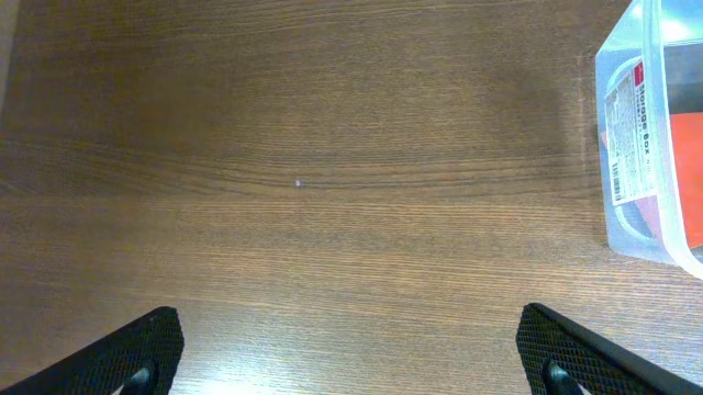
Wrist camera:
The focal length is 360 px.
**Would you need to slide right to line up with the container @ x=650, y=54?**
yes

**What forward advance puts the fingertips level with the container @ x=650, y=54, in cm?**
approx. 13.5 centimeters

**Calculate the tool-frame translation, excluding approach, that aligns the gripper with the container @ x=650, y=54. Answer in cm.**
right by 16.3 centimeters / up by 5.8 centimeters

